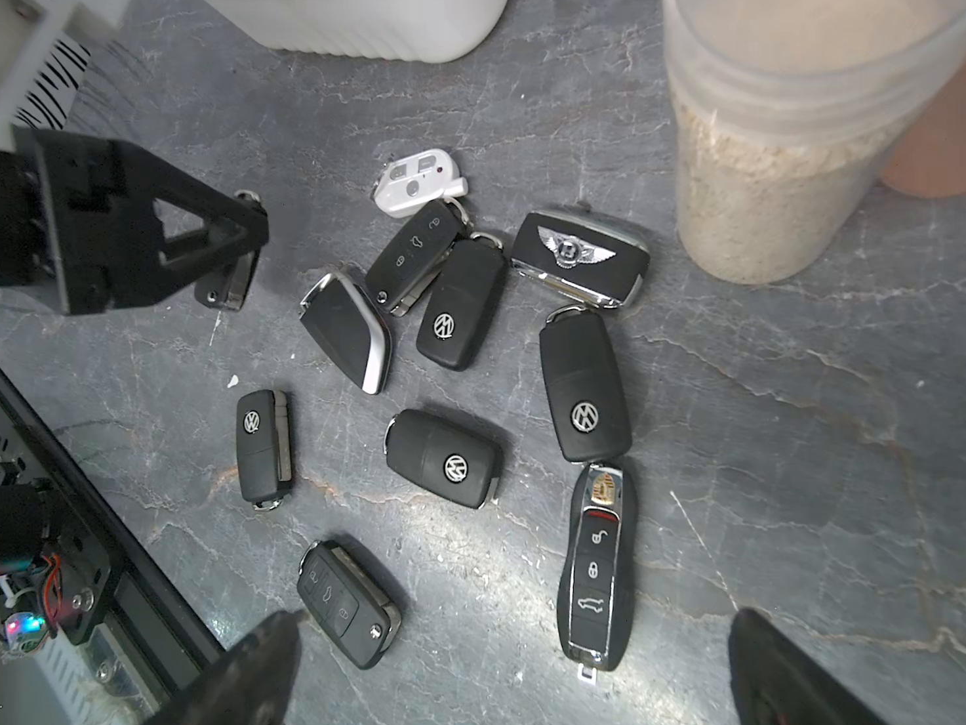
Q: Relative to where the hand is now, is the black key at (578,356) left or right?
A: Right.
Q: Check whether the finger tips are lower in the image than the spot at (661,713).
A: No.
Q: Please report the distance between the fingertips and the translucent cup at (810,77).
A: 11.6 centimeters.
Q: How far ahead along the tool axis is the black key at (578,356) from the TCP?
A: 12.1 centimeters.
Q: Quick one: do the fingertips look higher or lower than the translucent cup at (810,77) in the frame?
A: Lower.
